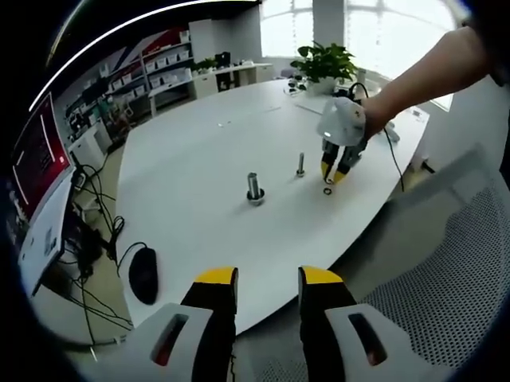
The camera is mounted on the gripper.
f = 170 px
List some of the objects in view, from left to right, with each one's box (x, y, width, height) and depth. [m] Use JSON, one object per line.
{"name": "black computer mouse", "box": [128, 248, 31, 57], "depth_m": 0.216}
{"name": "green potted plant", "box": [191, 58, 26, 16], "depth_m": 2.448}
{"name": "white cabinet", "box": [193, 74, 25, 25], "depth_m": 2.375}
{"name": "large metal bolt", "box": [247, 173, 18, 33], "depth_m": 0.321}
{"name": "white cabinet", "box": [256, 65, 18, 18], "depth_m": 2.734}
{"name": "green potted plant", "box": [289, 41, 68, 54], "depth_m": 0.743}

